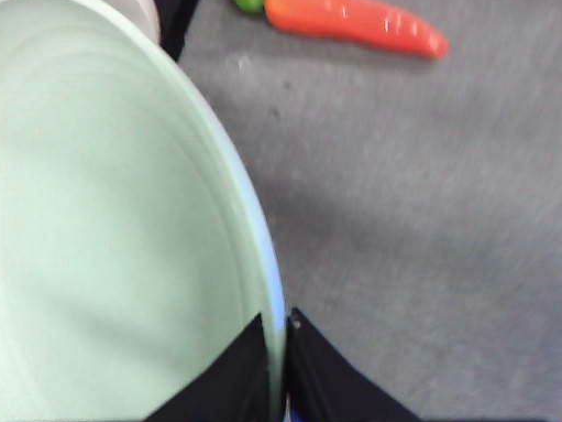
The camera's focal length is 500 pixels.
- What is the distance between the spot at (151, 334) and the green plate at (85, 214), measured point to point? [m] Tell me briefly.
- Looks like 0.053 m.
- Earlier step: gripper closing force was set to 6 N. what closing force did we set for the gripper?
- 6 N
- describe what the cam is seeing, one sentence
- A large pale green round dish fills the left side, with a red pepper-like object with a green end at the top on a grey surface and black gripper fingers at the bottom.
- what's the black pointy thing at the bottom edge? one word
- Gripper
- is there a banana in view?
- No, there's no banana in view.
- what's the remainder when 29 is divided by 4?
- The remainder is 1.
